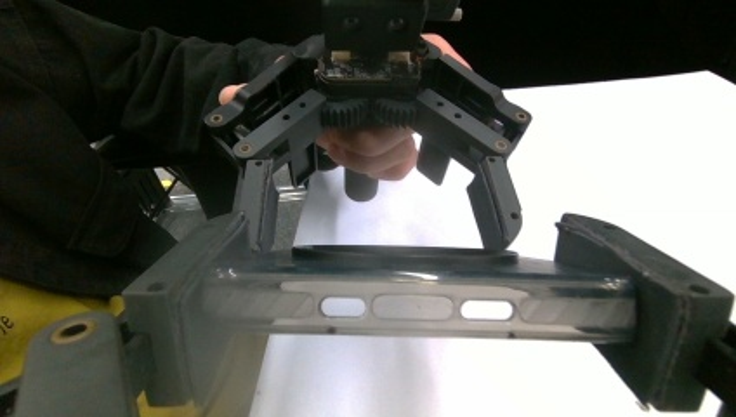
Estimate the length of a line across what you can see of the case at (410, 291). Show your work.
True span ≈ 8.6 cm
Edges: (202, 286), (632, 297)
Span in the image = √((632 - 202)² + (297 - 286)²) = 430 px
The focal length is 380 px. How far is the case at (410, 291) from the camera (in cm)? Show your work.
Depth = focal length · true span / span in the image = 380 · 8.6 / 430 = 7.6 cm
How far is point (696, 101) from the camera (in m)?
0.433
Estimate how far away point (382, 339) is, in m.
0.253
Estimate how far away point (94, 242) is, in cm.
33.1
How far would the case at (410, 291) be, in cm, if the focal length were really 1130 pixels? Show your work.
Depth = focal length · true span / span in the image = 1130 · 8.6 / 430 = 22.6 cm
